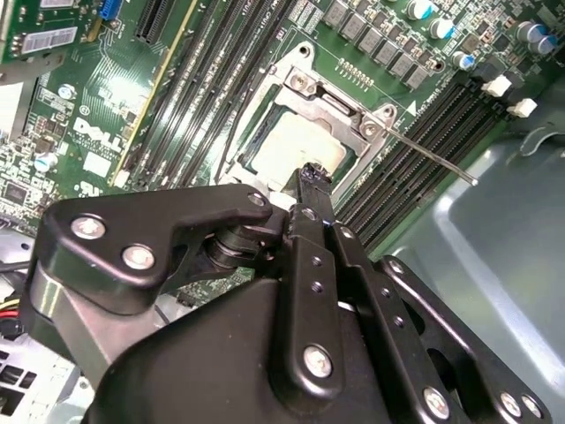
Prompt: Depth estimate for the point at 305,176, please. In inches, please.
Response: Looks like 6.1 in.

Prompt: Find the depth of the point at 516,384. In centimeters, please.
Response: 8.9 cm or so.

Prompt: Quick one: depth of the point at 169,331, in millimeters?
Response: Estimated at 63 mm.

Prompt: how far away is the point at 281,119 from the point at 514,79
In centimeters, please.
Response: roughly 11.9 cm

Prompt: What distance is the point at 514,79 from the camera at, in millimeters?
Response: Roughly 174 mm.

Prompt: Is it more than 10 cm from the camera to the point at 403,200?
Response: Yes.

